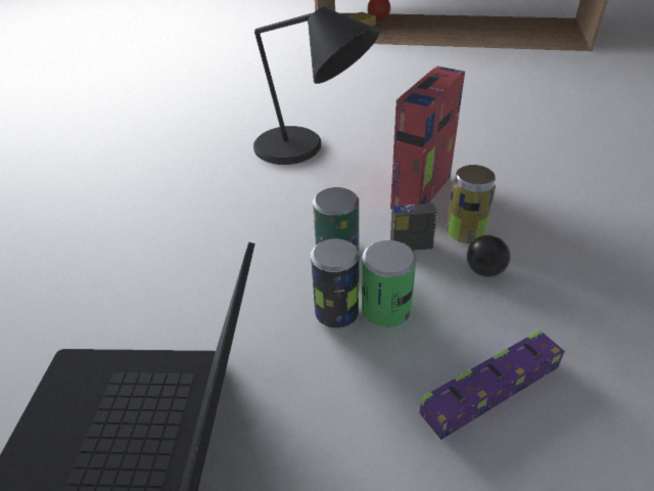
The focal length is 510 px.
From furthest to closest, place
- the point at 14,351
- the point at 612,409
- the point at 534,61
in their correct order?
the point at 534,61, the point at 14,351, the point at 612,409

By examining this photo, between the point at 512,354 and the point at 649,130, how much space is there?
2.630 ft

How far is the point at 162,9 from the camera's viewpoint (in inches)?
79.22

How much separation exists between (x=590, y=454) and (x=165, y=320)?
0.594 m

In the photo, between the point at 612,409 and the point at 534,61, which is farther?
the point at 534,61

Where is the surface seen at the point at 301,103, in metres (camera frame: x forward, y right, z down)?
(1.328, -0.065, -0.366)

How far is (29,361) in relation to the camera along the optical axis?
0.729 meters

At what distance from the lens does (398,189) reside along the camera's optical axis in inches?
36.65

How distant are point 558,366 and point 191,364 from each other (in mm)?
493

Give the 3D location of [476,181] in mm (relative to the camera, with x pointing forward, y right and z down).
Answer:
(813, 237, -101)

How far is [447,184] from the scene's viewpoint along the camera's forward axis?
1.024 m

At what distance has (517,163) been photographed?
1.075 m

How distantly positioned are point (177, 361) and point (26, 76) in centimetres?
127.9

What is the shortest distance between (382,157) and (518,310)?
481 millimetres

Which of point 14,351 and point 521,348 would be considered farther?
point 14,351

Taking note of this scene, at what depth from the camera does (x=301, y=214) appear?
0.968 metres

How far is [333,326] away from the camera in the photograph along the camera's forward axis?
0.747 m

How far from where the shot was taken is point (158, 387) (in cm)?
67.3

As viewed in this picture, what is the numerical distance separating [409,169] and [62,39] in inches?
59.35

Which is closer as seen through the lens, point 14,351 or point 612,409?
point 612,409

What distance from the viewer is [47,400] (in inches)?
26.18

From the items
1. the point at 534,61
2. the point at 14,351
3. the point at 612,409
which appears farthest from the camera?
the point at 534,61

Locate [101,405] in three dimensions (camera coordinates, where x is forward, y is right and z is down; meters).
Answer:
(0.655, -0.287, 0.204)
